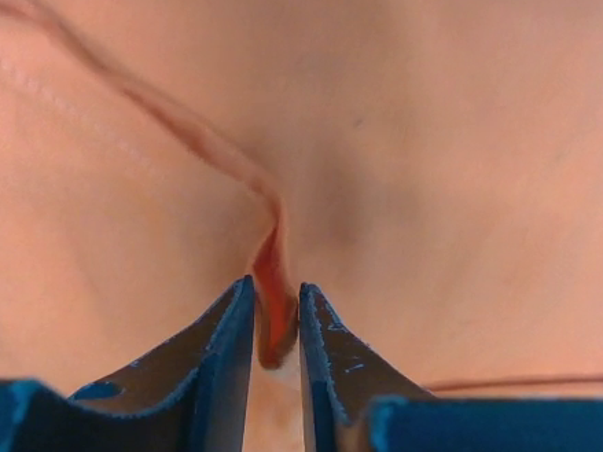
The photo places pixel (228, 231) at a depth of 6.8 inches.
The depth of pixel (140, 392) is 2.9 inches.
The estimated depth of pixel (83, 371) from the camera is 7.1 inches.
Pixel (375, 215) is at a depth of 7.3 inches.
